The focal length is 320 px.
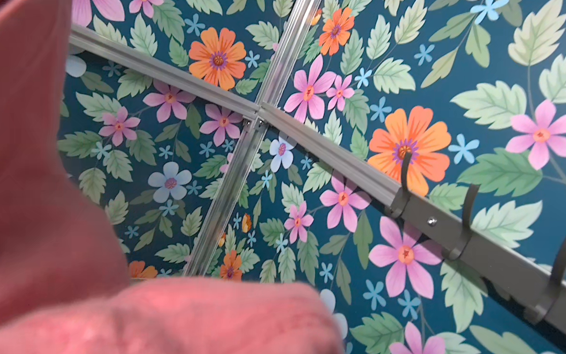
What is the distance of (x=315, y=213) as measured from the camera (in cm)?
54.6

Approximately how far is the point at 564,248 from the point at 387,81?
29.4 centimetres

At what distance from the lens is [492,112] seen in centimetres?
35.9

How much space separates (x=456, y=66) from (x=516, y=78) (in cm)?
6.9

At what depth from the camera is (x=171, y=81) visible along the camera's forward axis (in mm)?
570

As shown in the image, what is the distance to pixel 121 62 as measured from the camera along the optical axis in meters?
0.516

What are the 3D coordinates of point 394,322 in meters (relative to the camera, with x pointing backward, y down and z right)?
(-0.417, 0.164, 0.135)

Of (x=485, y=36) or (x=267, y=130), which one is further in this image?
(x=267, y=130)

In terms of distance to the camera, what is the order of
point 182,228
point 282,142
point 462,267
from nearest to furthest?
point 462,267 < point 282,142 < point 182,228

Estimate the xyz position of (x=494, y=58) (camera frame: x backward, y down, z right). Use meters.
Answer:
(-0.364, -0.128, 0.240)

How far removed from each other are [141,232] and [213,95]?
321mm

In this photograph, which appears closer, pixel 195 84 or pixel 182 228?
pixel 195 84

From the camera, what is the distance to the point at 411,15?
1.508 feet

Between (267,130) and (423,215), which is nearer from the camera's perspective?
(423,215)

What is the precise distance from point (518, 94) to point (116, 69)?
1.927 ft

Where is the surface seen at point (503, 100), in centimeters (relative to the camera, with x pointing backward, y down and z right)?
(-35.2, -7.9, 23.9)

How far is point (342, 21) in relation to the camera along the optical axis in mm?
574

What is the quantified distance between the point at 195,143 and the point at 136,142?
11.9 centimetres

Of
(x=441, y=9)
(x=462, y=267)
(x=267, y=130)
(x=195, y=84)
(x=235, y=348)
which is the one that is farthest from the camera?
(x=267, y=130)

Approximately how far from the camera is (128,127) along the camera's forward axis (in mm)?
602

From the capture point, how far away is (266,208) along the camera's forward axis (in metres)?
0.649

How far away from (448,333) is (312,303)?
35.0 centimetres

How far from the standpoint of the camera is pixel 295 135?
0.577 metres
